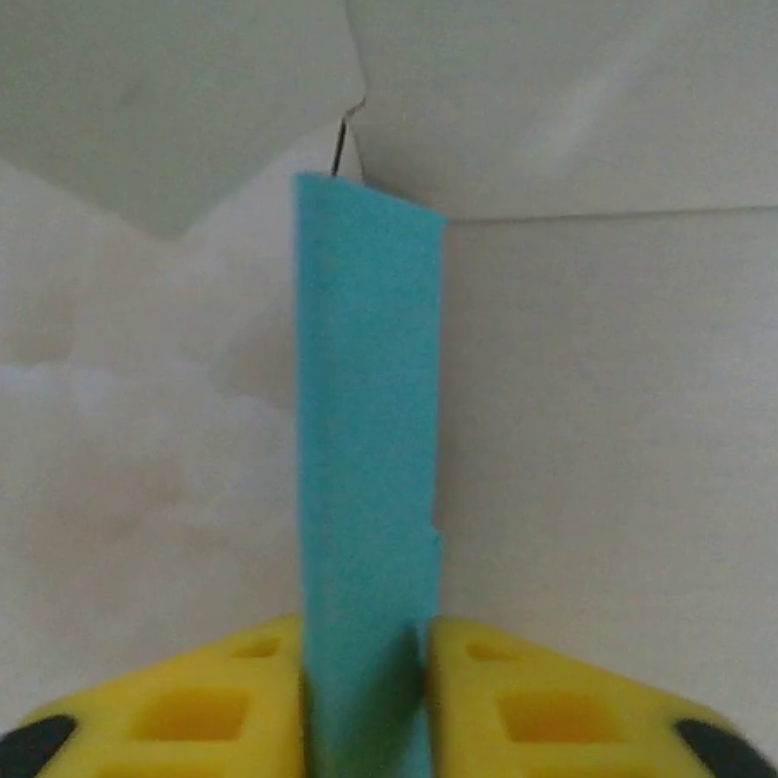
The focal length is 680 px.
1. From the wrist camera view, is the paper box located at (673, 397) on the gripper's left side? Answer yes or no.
No.
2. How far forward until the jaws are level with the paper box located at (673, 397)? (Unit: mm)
18
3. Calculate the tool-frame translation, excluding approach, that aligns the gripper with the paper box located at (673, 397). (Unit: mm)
right 42, up 30
